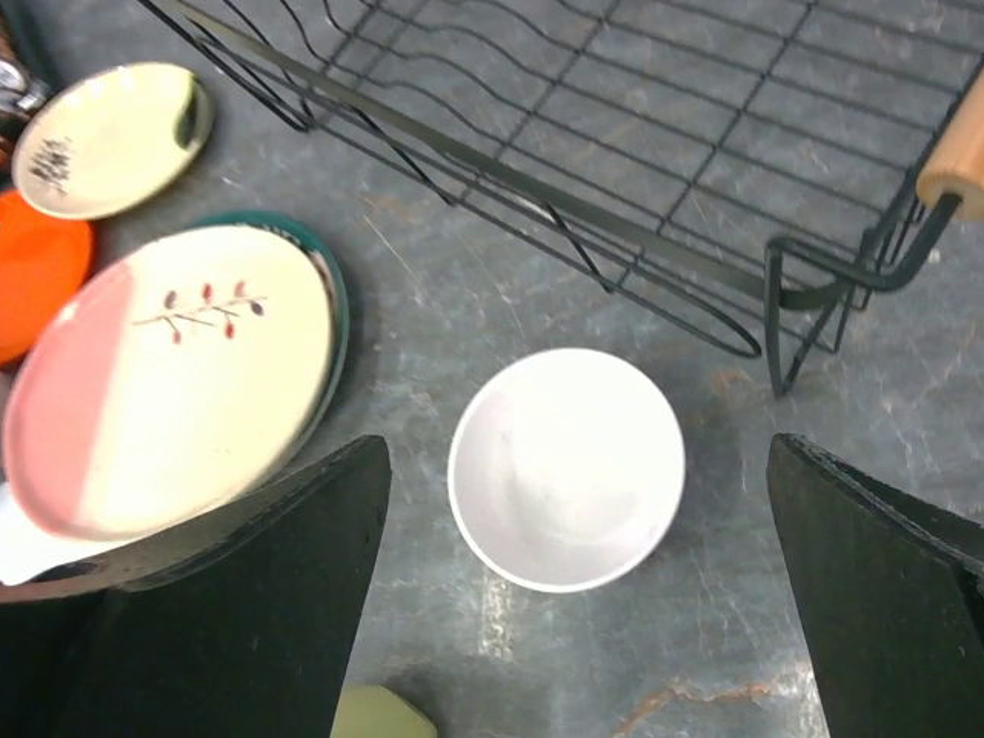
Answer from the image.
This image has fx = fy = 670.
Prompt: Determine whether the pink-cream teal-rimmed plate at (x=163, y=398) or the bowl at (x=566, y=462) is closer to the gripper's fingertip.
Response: The bowl.

